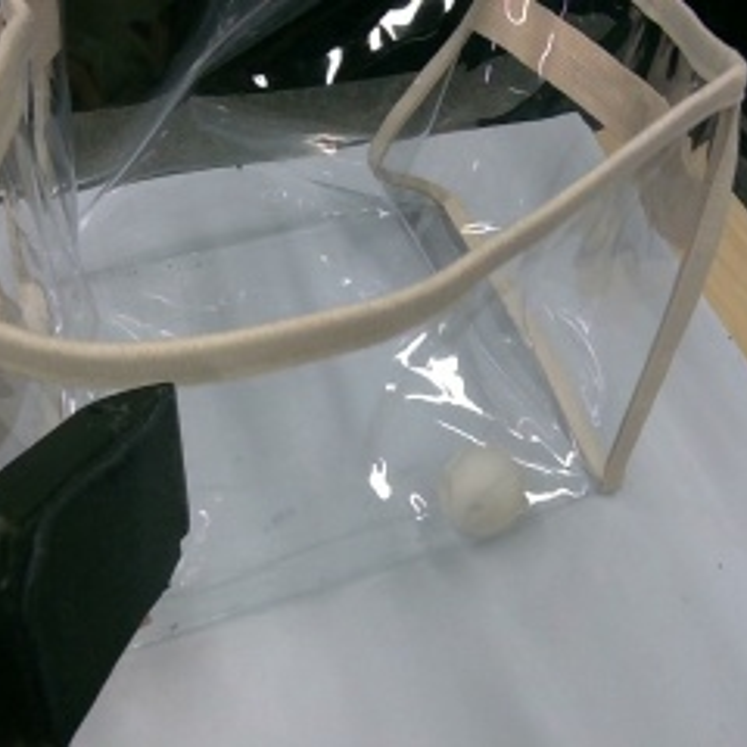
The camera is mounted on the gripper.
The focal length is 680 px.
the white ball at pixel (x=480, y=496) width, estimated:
4 centimetres
